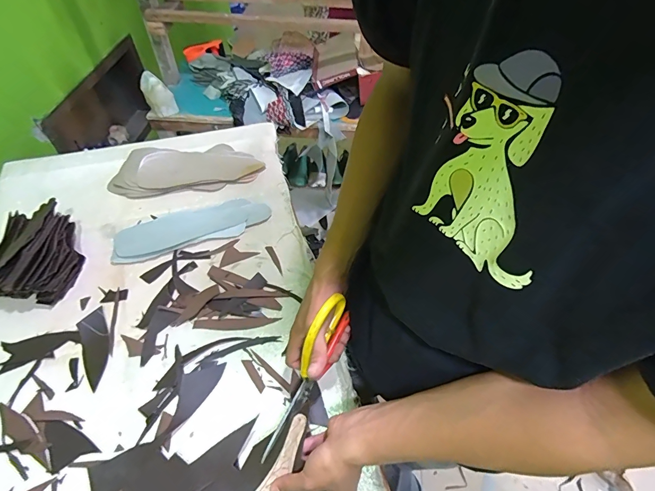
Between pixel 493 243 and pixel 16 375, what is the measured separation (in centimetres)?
68.0

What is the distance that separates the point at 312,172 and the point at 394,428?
1.231 metres

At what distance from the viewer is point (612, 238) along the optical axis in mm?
185

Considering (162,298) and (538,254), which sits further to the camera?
(162,298)

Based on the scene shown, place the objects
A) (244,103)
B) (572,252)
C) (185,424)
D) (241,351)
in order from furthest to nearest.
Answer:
1. (244,103)
2. (241,351)
3. (185,424)
4. (572,252)

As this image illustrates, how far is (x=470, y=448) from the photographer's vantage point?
0.308m

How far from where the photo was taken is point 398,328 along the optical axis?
417mm

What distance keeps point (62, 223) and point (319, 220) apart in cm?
112.1

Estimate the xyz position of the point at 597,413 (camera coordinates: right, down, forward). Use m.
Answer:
(0.184, 0.115, 0.251)

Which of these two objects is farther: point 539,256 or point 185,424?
point 185,424

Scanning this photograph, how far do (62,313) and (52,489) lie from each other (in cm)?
26.0

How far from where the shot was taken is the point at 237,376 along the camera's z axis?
562 millimetres

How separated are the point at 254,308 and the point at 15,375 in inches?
14.19

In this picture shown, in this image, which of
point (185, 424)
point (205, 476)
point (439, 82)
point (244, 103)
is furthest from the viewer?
point (244, 103)

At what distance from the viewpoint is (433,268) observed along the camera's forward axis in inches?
12.59

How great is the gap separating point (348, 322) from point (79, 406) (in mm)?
401

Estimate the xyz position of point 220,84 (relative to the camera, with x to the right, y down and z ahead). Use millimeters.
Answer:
(-345, -519, 1185)

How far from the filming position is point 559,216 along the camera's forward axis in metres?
0.206

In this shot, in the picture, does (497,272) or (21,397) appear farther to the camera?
(21,397)

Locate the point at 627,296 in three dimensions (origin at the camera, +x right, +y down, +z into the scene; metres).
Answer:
(0.154, 0.026, 0.189)

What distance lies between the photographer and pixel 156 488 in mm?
460

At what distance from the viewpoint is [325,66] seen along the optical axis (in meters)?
1.177

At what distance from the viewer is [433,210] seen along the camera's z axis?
0.296 meters
